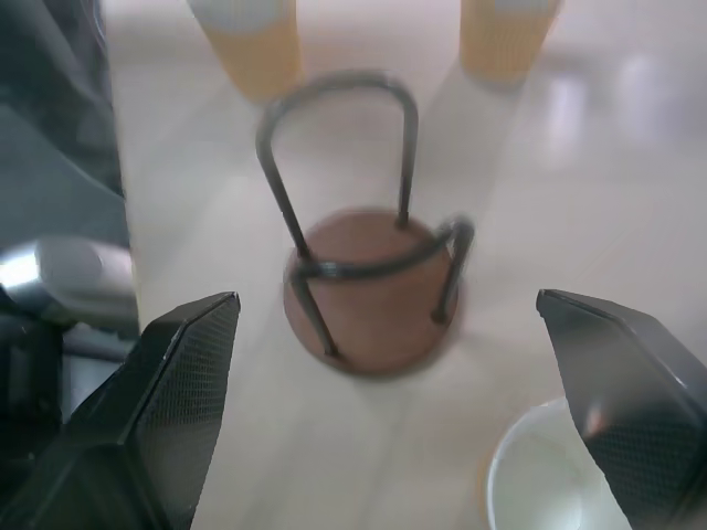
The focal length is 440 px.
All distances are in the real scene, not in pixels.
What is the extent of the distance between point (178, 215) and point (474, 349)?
211mm

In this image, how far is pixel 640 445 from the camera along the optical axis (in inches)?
2.69

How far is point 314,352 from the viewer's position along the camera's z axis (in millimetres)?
252

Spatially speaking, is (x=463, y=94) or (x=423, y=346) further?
(x=463, y=94)

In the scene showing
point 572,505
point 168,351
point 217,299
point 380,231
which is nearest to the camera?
point 168,351

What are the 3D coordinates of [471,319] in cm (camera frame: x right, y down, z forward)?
(7.2, 3.2, 25.4)

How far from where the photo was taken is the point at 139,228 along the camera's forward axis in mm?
297

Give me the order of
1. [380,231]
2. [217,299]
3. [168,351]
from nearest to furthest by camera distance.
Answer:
[168,351], [217,299], [380,231]

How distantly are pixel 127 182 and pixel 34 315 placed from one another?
198 millimetres

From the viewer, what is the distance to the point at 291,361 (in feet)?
0.824

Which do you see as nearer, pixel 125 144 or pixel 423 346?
pixel 423 346

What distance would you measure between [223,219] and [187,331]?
23.1 centimetres

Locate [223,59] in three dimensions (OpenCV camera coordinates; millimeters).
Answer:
(-86, -142, 300)

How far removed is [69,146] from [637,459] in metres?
1.157

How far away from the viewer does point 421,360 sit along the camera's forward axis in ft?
0.810

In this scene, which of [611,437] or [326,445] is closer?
[611,437]

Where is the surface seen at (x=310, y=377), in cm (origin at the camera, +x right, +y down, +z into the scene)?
(-2.1, 6.4, 24.7)

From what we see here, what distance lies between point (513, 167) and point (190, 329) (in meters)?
0.273

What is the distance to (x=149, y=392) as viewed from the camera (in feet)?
0.202

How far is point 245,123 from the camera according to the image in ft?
1.068

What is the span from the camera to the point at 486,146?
0.998ft

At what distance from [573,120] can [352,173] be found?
6.41 inches

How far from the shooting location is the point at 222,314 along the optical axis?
9.2 cm
